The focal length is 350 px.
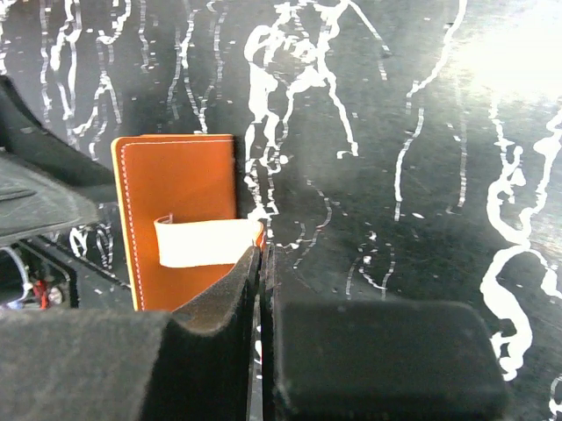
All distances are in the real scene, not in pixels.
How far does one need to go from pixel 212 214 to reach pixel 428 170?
4.72 inches

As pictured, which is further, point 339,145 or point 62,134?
point 62,134

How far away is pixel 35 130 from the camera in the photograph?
24.2 cm

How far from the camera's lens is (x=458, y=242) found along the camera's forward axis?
0.526ft

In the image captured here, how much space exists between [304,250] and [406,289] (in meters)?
0.06

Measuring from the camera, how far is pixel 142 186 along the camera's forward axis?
16.8 cm

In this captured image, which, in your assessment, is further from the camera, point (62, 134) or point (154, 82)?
point (62, 134)

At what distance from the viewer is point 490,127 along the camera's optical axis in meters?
0.14

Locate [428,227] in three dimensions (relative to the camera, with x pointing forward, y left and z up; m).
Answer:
(0.166, -0.071, -0.007)

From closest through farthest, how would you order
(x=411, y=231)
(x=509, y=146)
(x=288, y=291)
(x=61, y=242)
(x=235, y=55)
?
(x=288, y=291), (x=509, y=146), (x=411, y=231), (x=235, y=55), (x=61, y=242)

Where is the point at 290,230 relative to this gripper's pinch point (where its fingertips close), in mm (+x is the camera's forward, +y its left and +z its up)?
(58, -13, 7)

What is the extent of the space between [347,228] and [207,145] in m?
0.09

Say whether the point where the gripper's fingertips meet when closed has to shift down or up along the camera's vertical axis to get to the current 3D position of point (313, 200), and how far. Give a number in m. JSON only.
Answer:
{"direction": "up", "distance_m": 0.024}

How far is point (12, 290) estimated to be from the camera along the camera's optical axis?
37.7 centimetres

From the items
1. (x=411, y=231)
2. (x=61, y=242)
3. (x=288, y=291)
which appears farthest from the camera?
(x=61, y=242)

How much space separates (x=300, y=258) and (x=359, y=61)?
11.2 centimetres

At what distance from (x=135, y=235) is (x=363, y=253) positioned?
117 millimetres

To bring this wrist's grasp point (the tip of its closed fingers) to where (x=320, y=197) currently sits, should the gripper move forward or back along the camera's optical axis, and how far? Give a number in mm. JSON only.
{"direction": "forward", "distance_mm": 44}

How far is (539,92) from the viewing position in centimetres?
13.4

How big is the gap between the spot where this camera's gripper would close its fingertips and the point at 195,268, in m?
0.06

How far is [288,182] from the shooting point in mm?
202

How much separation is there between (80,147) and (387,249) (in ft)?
0.91

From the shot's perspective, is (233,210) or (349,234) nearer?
(349,234)

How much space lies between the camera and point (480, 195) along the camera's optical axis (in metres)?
0.15

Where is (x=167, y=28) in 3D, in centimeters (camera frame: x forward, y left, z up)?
(22.6, 7.5, 12.2)

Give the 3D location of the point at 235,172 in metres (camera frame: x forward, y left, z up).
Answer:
(0.220, 0.029, 0.026)

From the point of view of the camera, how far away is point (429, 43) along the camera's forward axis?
0.15 meters
